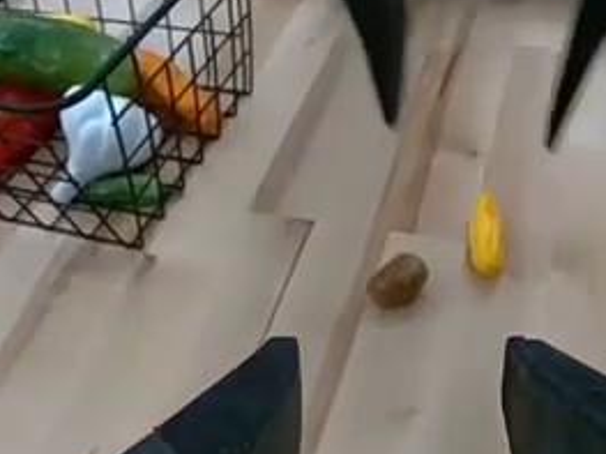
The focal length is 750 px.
The range offset of the spot at pixel column 107, row 270 beyond the spot at pixel column 339, row 372 is sixty-seven millimetres.
From where the picture was taken, the spot at pixel column 35, row 38 is about four hundred seventy-five millimetres away.
The distance from the camera to the spot at pixel column 512, row 8 minus the distance to the spot at pixel column 102, row 346 comes out to one hundred eighty-three millimetres.
The spot at pixel column 289, row 409 lies at roughly eighty-nine millimetres from the camera.
The range from the camera to the spot at pixel column 392, row 395 is three hundred forty-three millimetres.
